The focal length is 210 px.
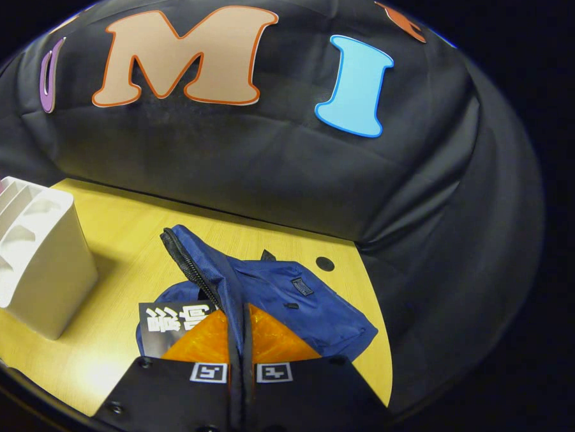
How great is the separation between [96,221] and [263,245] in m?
0.454

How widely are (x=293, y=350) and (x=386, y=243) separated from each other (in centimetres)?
64.6

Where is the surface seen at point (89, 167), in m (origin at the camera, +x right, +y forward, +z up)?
(-0.543, 0.355, 0.169)

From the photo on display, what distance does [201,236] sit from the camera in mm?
464

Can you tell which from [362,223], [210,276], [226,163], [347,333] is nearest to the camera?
[210,276]

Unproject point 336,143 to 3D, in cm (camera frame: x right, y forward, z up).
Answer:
(11.6, 42.6, 18.2)

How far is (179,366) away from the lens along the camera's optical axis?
5.5 centimetres

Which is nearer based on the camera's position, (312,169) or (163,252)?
(163,252)

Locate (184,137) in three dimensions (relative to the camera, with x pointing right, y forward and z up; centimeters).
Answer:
(-21.7, 37.9, 20.3)

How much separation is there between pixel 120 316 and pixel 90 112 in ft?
1.705

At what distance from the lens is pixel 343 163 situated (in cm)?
45.7

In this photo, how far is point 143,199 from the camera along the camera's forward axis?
0.496 m

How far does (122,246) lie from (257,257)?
1.042ft

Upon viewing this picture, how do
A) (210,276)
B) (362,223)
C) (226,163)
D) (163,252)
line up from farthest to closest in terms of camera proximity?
(362,223)
(226,163)
(163,252)
(210,276)

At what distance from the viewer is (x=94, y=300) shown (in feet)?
0.654

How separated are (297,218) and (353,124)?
312 millimetres

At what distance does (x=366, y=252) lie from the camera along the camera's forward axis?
2.190 ft

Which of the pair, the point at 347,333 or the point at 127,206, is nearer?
the point at 347,333

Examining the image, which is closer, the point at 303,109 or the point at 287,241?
the point at 303,109

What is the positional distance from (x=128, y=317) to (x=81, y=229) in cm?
18.7

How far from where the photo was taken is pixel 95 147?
0.317 m

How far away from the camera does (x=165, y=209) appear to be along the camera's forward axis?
1.623 ft

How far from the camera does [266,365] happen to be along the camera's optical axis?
67mm
